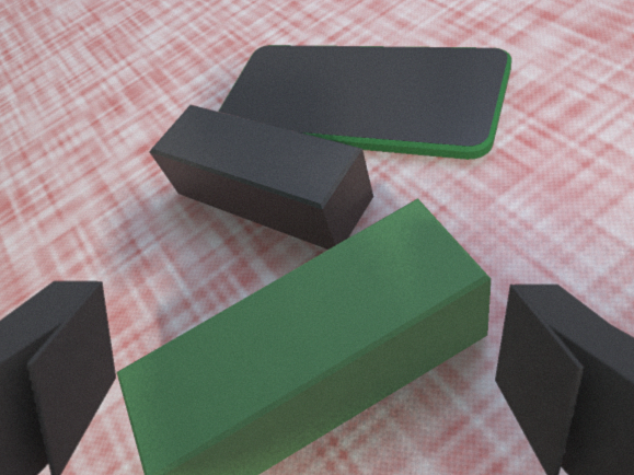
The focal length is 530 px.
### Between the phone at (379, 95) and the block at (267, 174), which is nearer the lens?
block

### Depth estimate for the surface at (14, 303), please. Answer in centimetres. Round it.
26

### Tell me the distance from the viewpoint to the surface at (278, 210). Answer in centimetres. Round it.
22

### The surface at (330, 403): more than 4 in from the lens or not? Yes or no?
Yes.

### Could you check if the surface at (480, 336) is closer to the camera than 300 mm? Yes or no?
Yes.

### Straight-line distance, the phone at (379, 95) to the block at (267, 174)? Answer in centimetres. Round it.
8

